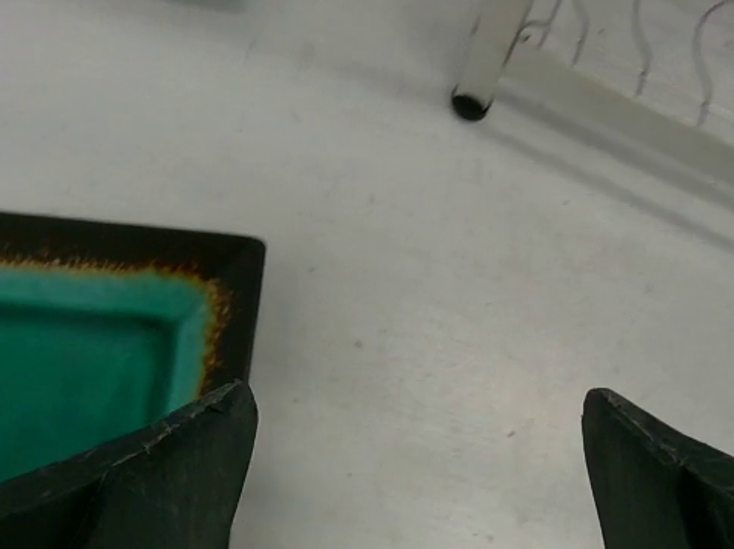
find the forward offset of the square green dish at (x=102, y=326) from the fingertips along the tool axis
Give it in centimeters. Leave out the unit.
10
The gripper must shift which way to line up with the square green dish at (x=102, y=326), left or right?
left
